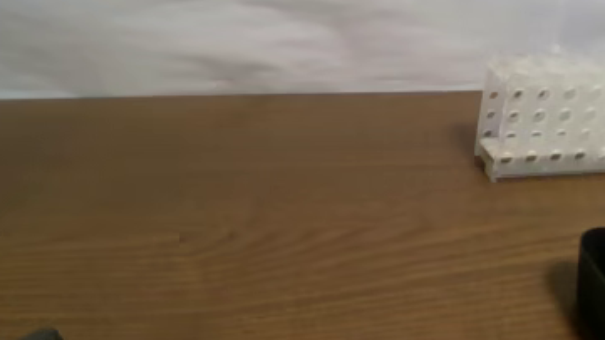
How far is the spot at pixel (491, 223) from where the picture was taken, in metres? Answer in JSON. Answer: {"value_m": 0.413}
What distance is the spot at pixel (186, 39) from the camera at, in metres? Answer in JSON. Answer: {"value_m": 0.601}
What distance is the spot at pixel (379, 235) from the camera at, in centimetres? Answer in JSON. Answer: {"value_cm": 40.5}
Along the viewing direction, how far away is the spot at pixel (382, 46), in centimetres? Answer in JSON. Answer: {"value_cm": 60.5}
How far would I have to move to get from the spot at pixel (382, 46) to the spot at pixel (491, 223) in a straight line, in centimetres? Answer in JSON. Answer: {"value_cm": 26.9}
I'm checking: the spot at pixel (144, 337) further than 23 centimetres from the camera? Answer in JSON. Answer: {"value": true}
